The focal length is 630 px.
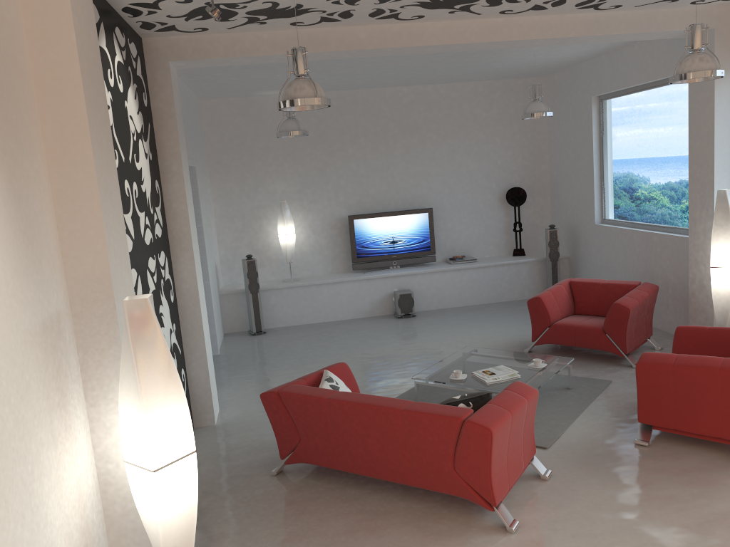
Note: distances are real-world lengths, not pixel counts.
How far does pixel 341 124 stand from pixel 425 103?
4.57ft

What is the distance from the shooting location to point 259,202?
32.5 ft

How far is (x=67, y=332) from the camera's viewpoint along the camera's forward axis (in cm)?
283

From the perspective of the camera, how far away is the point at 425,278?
32.3 feet

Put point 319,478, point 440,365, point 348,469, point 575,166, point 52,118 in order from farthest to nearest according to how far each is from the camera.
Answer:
point 575,166 > point 440,365 > point 319,478 > point 348,469 > point 52,118

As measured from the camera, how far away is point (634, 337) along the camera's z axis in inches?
264

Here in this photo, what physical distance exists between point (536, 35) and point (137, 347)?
4772 mm

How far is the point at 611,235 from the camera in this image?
874 cm

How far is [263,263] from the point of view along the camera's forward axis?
33.0 ft

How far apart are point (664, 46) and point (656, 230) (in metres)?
2.17

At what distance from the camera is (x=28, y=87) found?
8.79 ft

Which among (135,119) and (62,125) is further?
(135,119)

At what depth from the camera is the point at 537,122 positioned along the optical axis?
1036cm

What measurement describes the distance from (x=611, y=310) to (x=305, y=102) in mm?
4041

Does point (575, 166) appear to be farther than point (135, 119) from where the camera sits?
Yes

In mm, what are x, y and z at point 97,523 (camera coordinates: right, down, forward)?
(-1255, 1171, 2963)

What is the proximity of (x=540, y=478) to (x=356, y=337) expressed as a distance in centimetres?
443

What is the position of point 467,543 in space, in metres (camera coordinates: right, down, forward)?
(0.61, 1.61, 3.76)

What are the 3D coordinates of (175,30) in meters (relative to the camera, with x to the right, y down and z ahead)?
(-1.55, -2.00, 5.19)

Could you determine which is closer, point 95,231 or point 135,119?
point 95,231

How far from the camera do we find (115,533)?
309cm

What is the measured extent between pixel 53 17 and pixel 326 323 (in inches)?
285

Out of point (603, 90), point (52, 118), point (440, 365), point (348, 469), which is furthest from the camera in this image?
point (603, 90)
